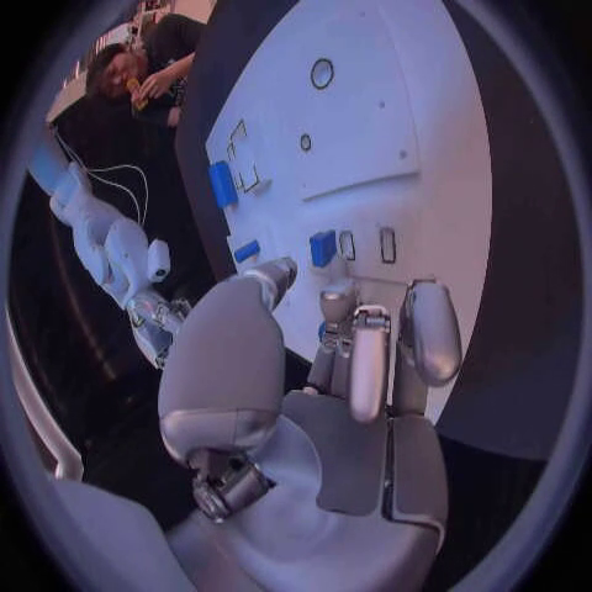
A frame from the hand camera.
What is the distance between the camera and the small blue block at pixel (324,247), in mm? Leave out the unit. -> 132
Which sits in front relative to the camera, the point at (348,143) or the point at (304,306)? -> point at (348,143)
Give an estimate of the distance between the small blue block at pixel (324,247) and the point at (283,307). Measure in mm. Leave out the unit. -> 138
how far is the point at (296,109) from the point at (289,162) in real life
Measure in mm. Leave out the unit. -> 40
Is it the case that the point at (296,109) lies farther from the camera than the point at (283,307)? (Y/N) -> N
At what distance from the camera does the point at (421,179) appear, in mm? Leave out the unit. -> 80
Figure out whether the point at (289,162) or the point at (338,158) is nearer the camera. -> point at (338,158)
